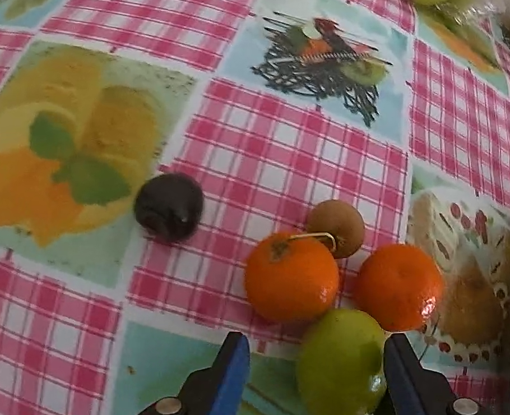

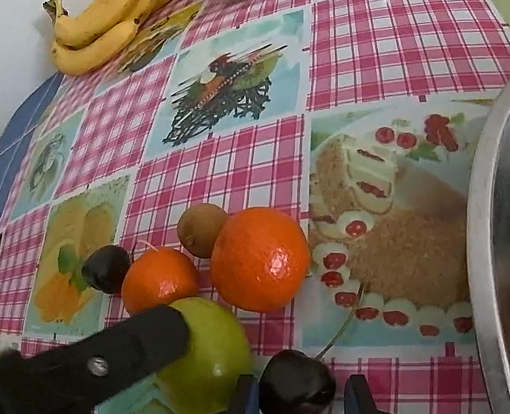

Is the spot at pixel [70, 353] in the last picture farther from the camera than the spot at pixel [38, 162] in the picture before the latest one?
no
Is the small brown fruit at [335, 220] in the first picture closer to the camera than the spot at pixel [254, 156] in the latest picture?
yes
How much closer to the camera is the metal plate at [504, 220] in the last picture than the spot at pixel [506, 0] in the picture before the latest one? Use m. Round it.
0.21
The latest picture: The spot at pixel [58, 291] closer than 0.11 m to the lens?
no
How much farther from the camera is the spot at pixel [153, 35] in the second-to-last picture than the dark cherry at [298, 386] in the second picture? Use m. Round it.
0.07
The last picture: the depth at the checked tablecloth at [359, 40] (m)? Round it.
0.20
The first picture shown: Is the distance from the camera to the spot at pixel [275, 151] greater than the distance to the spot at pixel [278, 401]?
yes
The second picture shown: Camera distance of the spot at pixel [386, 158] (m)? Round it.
0.15
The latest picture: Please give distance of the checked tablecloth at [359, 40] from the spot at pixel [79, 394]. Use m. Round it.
0.22
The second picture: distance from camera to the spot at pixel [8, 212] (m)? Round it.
0.37
